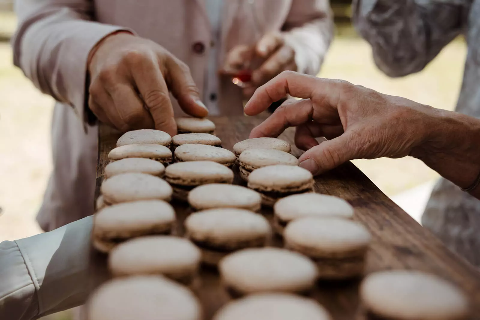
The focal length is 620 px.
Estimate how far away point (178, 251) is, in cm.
29.5
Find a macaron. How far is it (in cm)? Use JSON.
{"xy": [267, 271], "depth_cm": 28.7}
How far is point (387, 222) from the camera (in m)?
0.348
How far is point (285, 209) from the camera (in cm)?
33.1
